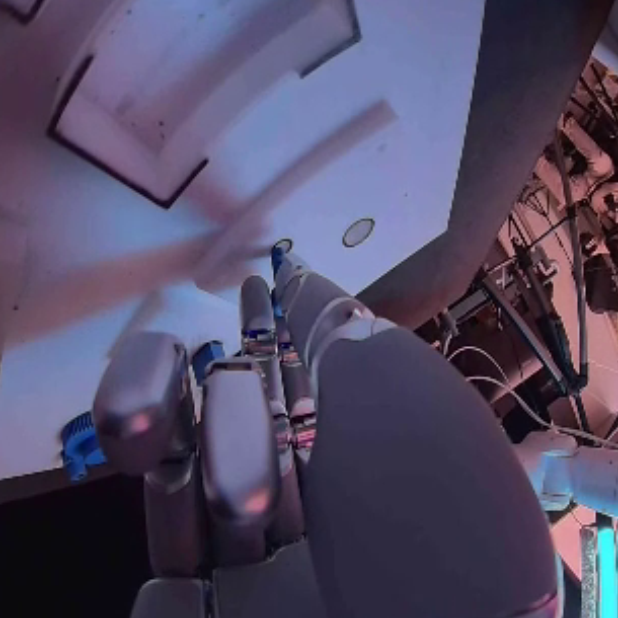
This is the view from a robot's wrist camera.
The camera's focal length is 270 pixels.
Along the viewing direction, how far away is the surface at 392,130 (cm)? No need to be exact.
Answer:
11 centimetres
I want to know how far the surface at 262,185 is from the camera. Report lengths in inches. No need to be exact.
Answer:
4 inches
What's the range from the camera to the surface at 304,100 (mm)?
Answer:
87 millimetres
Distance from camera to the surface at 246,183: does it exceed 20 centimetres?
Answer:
no
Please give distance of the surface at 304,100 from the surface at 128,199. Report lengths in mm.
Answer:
65 millimetres
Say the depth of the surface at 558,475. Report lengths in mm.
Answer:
294 millimetres
